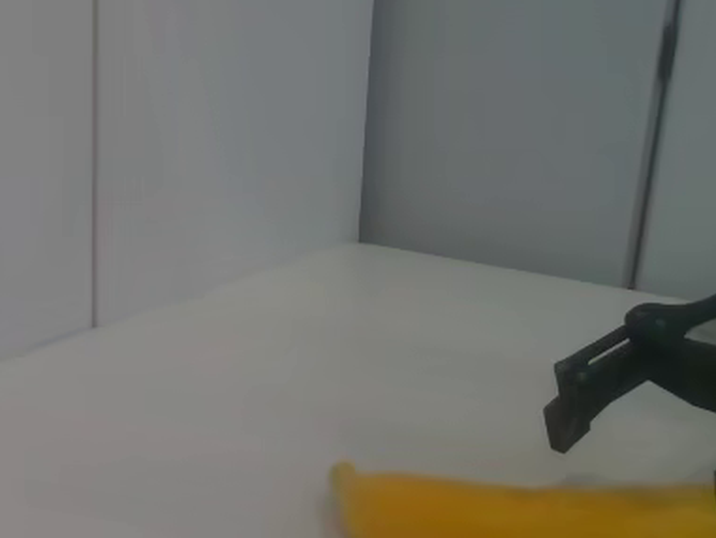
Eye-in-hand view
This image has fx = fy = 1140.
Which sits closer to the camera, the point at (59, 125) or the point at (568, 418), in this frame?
Looking at the point at (59, 125) and the point at (568, 418), what sits nearer the lens is the point at (568, 418).

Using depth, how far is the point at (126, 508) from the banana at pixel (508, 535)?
As the crow flies, the point at (126, 508) to the banana at pixel (508, 535) is 16.1 cm.

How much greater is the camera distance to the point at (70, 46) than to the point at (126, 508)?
The point at (70, 46) sits deeper in the scene than the point at (126, 508), by 15.9 cm.

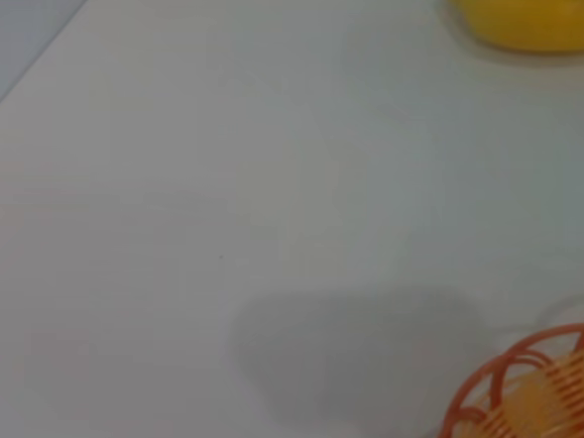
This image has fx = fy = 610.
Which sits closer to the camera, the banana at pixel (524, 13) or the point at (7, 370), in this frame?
Looking at the banana at pixel (524, 13) and the point at (7, 370), what sits nearer the lens is the point at (7, 370).

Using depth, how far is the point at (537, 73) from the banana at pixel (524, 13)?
As the crow flies, the point at (537, 73) to the banana at pixel (524, 13) is 3.3 cm.

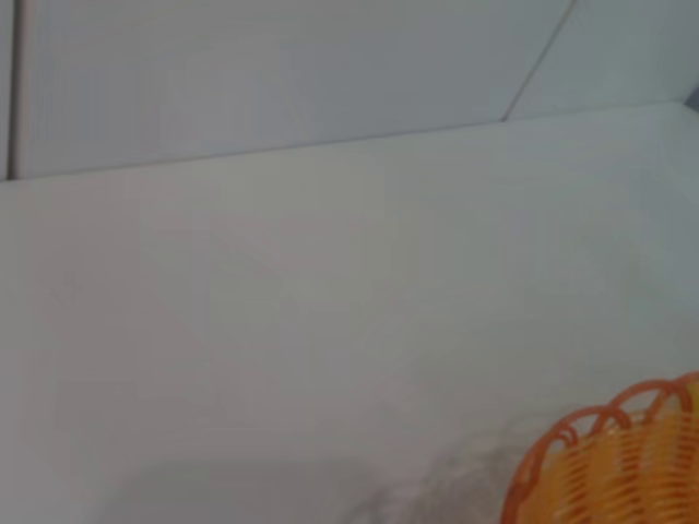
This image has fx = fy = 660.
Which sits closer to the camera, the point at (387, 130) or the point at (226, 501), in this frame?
Looking at the point at (387, 130) and the point at (226, 501), what sits nearer the lens is the point at (226, 501).

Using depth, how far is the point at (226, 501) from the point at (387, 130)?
As the crow flies, the point at (226, 501) to the point at (387, 130) is 30.2 cm.

